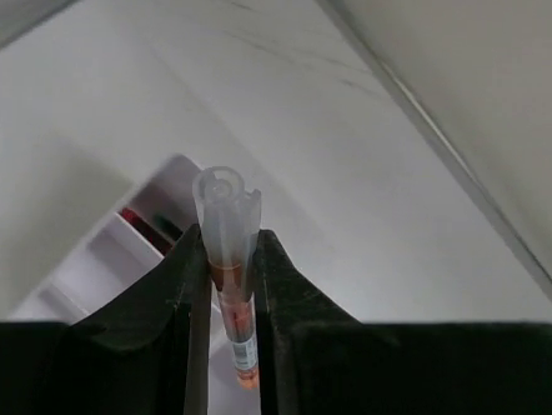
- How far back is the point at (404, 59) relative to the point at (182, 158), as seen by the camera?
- 23.3 cm
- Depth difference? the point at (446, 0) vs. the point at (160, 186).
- 10.6 cm
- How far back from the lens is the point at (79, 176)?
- 37.2 cm
